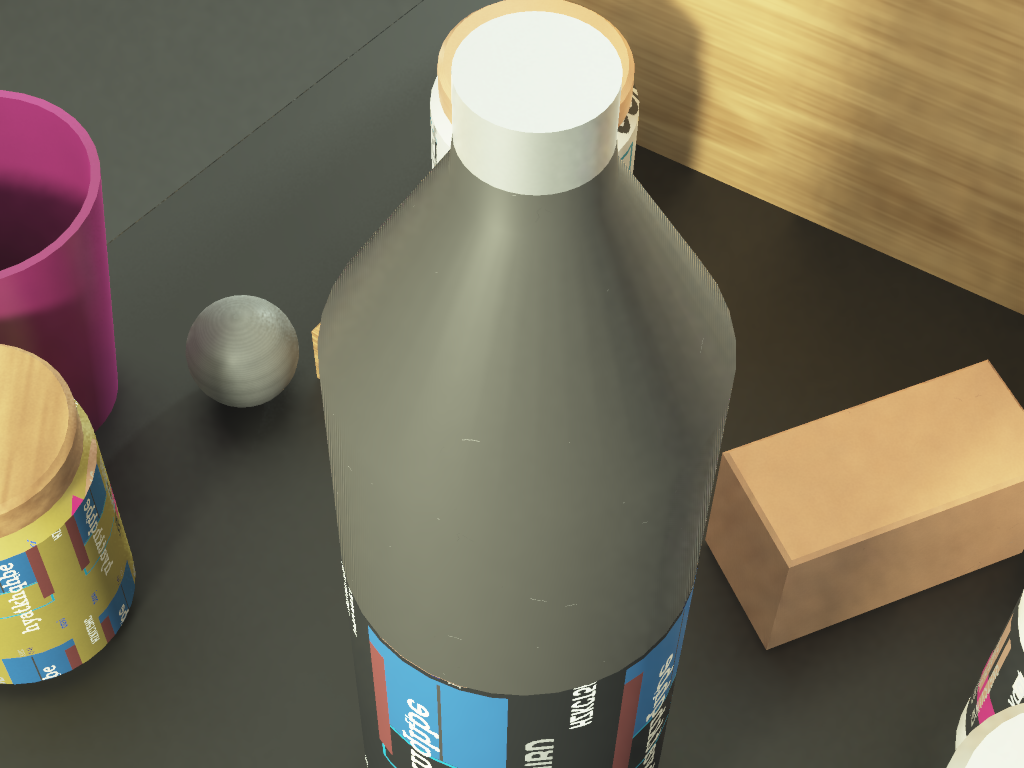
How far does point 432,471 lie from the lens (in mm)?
355

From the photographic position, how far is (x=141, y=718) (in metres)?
0.581

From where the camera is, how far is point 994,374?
1.953 feet

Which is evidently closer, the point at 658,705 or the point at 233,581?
the point at 658,705

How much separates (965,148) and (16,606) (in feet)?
1.168

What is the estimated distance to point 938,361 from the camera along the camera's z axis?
66.9cm

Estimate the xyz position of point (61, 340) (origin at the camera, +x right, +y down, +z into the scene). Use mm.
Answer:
(-146, -14, 586)

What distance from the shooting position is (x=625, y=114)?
62.3cm

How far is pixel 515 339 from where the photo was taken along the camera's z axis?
0.338m

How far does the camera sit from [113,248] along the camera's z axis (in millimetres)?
695

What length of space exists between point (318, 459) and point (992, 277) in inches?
10.22

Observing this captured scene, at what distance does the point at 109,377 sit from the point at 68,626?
4.14 inches

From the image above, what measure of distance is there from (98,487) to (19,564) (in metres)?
0.034

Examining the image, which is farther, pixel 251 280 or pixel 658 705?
pixel 251 280

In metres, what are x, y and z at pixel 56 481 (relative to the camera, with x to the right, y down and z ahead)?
(-0.131, 0.028, 0.519)

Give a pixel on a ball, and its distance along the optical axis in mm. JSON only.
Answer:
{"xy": [242, 351], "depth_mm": 623}

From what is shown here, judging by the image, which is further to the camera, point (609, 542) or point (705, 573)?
point (705, 573)

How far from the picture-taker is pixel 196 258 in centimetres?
69.3
